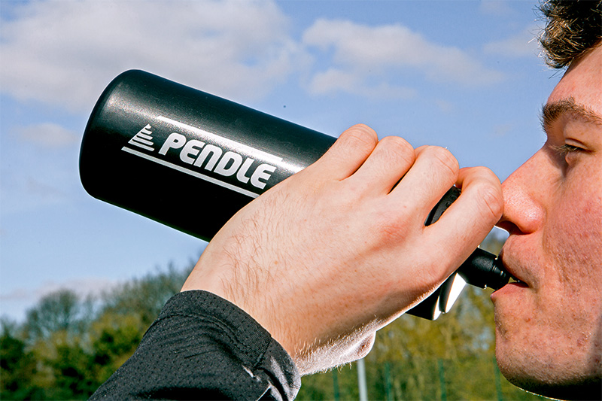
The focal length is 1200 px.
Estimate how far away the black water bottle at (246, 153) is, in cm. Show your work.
Edge pixels: (87, 123), (509, 274)
True size: about 23.3 cm
Size in pixels = sqrt((509 - 87)^2 + (274 - 123)^2) = 448 px
Depth = focal length * true size / size in pixels = 1200 * 23.3 / 448 = 62.4 cm
